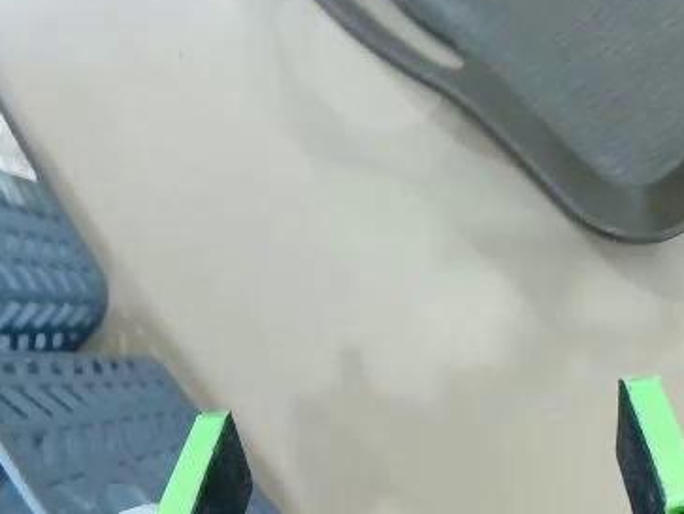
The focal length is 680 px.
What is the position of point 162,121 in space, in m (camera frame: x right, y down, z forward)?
(-0.083, -0.062, 0.305)

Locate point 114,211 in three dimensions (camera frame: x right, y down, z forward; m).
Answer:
(-0.108, -0.021, 0.311)

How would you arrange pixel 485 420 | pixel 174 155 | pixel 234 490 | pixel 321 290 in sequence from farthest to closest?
pixel 174 155
pixel 321 290
pixel 485 420
pixel 234 490

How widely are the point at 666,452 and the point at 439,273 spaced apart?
0.531ft

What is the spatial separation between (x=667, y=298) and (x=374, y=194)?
0.122 metres

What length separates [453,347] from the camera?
26.0 cm

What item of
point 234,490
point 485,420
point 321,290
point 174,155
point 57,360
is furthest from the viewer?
point 174,155

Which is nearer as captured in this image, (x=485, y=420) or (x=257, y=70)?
(x=485, y=420)

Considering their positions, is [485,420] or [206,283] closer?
[485,420]

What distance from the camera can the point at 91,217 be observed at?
315 mm

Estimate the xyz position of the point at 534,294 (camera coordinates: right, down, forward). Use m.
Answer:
(0.072, 0.015, 0.252)

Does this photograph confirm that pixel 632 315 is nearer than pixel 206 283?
Yes

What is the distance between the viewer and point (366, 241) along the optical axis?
27.3 cm

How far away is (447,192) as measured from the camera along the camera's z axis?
0.264 metres

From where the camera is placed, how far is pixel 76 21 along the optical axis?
327mm

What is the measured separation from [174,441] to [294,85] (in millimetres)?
155

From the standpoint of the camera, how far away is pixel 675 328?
235 millimetres

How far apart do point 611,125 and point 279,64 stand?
0.465 feet

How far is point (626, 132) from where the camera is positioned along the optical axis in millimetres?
241

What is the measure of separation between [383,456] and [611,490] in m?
0.091

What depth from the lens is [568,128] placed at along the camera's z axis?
24.8 centimetres

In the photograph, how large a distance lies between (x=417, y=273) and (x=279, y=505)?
115 mm

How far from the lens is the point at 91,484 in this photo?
19.2 cm
